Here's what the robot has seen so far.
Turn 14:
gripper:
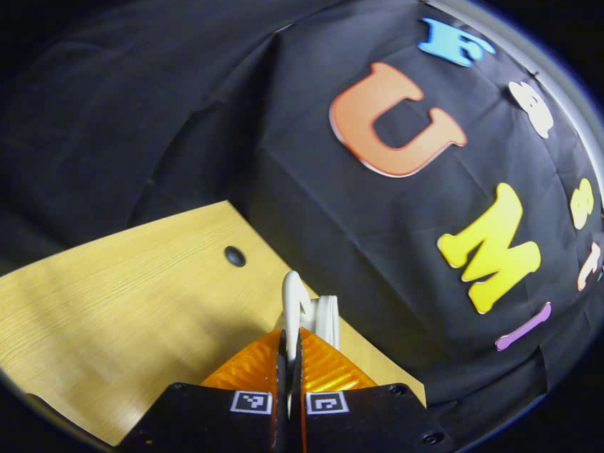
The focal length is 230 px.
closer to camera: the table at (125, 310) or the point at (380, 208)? table at (125, 310)
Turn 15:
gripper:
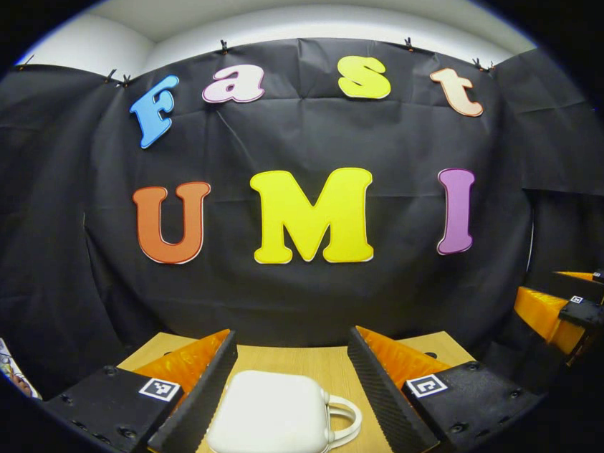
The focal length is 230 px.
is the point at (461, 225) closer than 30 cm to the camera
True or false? false
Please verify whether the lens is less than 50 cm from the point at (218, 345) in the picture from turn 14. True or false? true
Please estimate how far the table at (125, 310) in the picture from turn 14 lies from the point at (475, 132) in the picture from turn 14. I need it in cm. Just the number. 78.5
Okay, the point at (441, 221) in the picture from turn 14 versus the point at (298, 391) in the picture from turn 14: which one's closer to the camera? point at (298, 391) in the picture from turn 14
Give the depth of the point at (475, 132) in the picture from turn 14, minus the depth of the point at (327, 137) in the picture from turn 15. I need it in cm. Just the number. -19.7
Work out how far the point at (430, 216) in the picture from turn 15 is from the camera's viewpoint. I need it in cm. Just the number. 58.3
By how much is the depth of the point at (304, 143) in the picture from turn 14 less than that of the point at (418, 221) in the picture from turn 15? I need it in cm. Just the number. 10.4
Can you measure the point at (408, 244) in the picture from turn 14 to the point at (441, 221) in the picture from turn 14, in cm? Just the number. 10.6
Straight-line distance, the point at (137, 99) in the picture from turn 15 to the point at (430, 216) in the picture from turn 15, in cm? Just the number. 120.3
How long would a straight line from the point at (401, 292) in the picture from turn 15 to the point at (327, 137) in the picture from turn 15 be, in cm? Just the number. 55.6
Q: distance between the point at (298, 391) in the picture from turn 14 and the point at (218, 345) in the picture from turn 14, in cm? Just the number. 23.2
